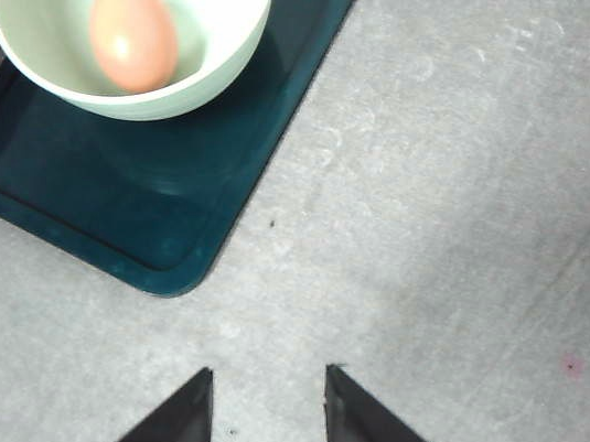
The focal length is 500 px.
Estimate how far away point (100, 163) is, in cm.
27.1
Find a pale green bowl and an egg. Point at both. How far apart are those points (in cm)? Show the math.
Pale green bowl: at (41, 33), depth ≈ 24.5 cm
Egg: at (131, 32), depth ≈ 23.7 cm
Offset across the image ≈ 4.6 cm
Depth offset = 24.5 − 23.7 = 0.8 cm
Distance = √(offset across the image² + depth offset²) = √(4.6² + 0.8²) = 4.7 cm
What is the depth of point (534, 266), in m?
0.25
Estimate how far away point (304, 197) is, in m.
0.26
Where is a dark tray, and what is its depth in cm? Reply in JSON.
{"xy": [141, 198], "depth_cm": 26.5}
